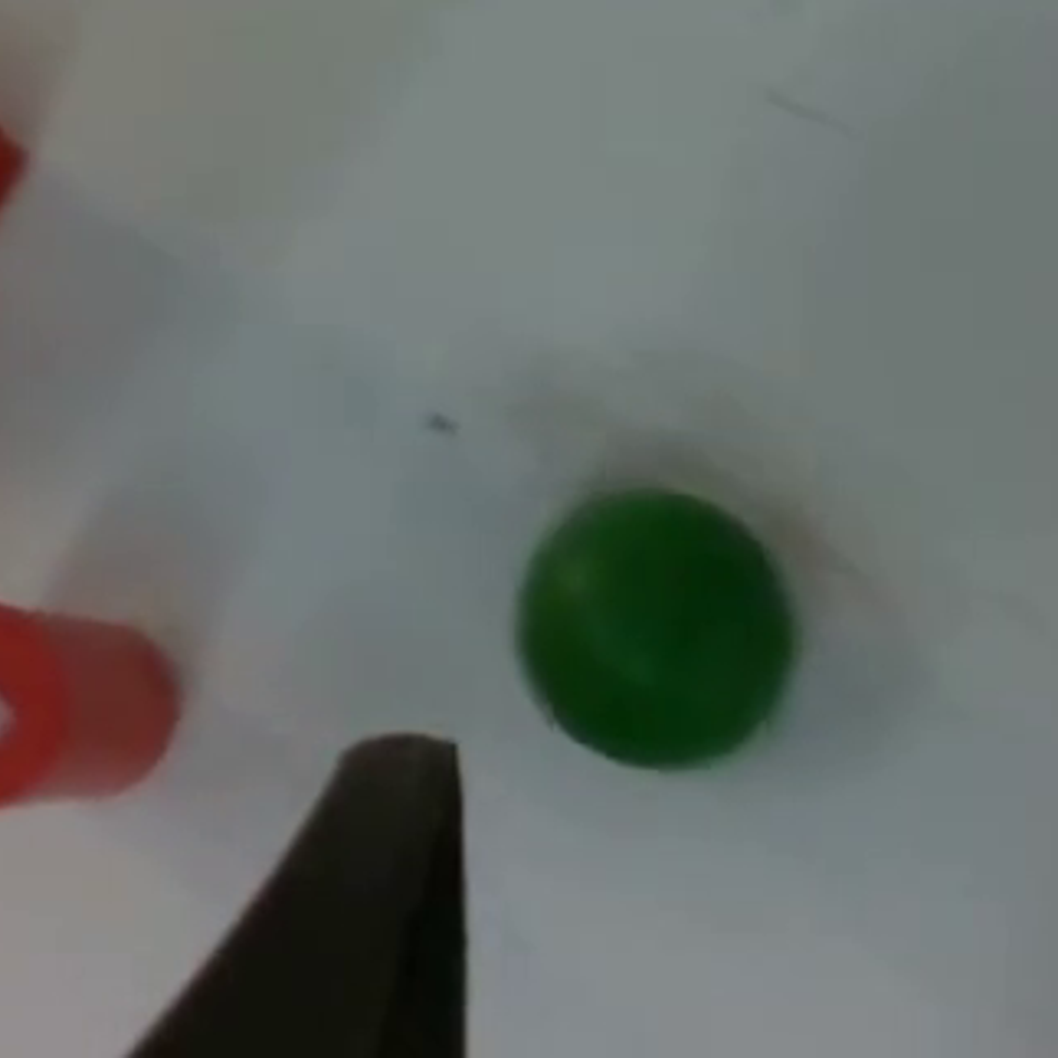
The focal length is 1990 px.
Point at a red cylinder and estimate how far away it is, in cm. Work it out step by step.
Location: (4, 705)
Edges: (13, 607), (37, 798)
Apparent span = sqrt((37 - 13)**2 + (798 - 607)**2) = 193 px
Actual span ~ 2.7 cm
Depth = focal length * actual span / apparent span = 1990 * 2.7 / 193 = 27.8 cm
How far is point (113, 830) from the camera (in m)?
0.338
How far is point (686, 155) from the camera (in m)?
0.361
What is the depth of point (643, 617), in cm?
30.3
